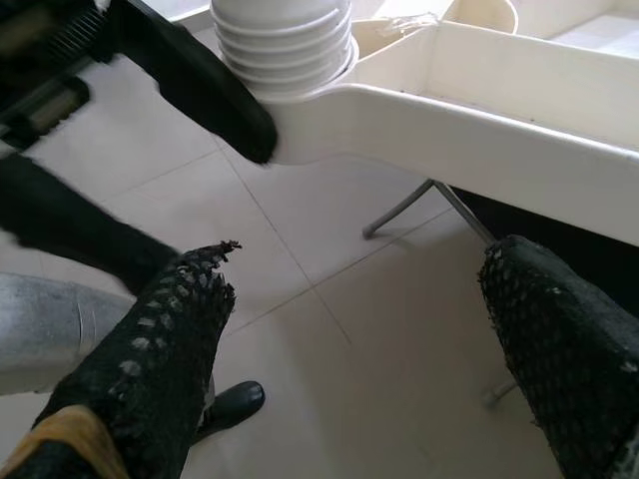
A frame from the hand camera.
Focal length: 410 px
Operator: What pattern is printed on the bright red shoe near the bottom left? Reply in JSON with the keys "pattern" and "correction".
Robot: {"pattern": null, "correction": "The shoe is black, not bright red, and no printed pattern is visible on it."}
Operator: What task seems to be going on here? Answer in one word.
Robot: Stacking
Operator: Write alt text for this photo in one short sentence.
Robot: Two worn black gripper fingers reach in above a pale tiled floor, beside a cream tray holding stacked white cups.
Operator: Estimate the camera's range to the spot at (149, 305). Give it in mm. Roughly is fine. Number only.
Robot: 70
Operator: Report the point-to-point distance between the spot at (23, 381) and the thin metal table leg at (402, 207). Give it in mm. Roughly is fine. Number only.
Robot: 765
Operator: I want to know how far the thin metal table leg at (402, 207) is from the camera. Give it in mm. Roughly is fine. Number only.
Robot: 937
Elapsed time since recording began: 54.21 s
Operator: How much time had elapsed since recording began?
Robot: 54.21 seconds
